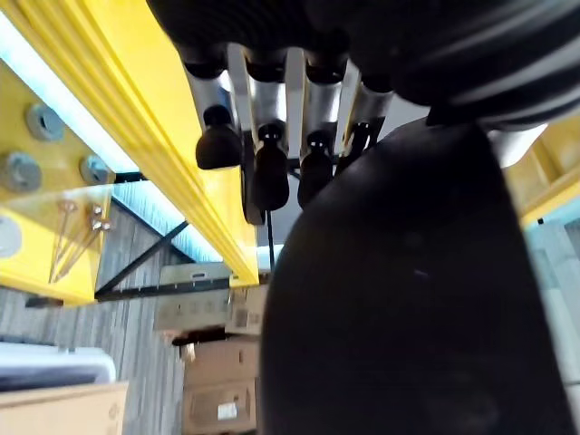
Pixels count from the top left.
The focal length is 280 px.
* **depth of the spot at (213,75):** 0.090 m.
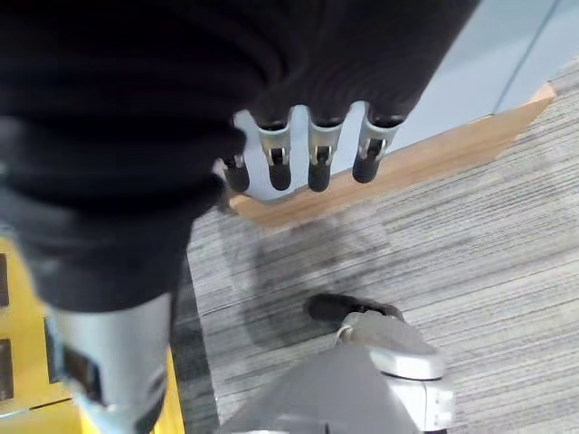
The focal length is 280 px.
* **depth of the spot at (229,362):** 0.593 m.
